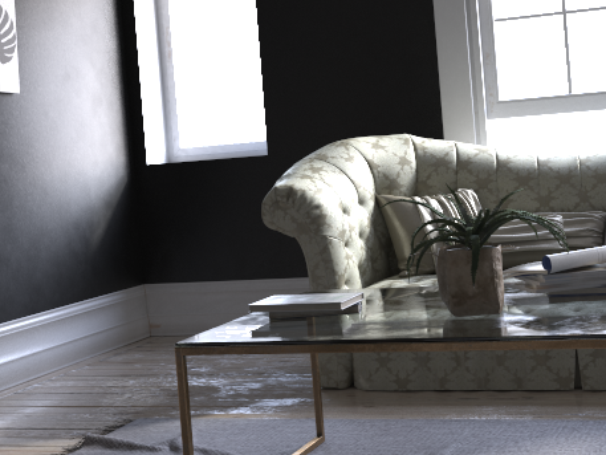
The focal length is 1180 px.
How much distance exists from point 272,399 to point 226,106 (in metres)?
2.83

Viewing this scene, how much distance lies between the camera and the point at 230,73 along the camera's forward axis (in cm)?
755

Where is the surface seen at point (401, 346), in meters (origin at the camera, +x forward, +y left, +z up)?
(3.11, -0.26, -0.31)

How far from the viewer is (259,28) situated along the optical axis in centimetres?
709

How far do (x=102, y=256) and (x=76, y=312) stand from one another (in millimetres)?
465

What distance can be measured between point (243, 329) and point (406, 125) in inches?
139

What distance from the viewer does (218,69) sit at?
24.9ft

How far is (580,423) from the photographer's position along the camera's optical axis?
4.34 metres

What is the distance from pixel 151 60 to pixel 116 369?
2.20m

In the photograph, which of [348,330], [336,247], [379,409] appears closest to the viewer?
[348,330]

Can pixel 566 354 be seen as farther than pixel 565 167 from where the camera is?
No

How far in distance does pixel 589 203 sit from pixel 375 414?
5.72 feet

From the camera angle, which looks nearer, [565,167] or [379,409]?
[379,409]

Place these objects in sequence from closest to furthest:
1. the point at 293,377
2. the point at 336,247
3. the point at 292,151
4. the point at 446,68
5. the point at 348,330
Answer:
the point at 348,330, the point at 336,247, the point at 293,377, the point at 446,68, the point at 292,151

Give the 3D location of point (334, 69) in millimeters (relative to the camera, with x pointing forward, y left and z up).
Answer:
(6946, -189, 938)

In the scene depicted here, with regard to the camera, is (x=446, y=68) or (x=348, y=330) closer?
(x=348, y=330)

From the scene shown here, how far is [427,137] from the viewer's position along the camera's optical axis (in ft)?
22.3

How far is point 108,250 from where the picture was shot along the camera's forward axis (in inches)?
280

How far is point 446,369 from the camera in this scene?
5115mm

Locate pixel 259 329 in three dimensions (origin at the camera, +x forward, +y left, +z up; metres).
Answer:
(3.47, 0.13, -0.30)

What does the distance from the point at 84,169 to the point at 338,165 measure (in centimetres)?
187

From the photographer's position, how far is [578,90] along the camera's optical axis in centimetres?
644

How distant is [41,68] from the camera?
21.4ft
